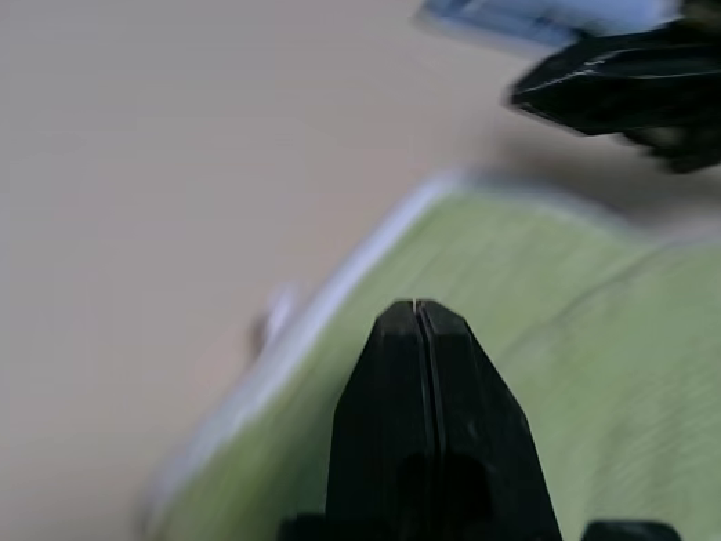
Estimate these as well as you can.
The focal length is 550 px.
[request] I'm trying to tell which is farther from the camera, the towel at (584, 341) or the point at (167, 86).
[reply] the point at (167, 86)
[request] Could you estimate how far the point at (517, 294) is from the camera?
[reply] about 22.3 cm
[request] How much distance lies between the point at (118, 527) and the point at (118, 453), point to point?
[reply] about 2.4 cm
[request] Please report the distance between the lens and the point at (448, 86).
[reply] about 36.7 cm
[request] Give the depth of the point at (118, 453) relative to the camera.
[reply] about 16.8 cm
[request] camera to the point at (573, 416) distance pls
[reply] about 19.1 cm
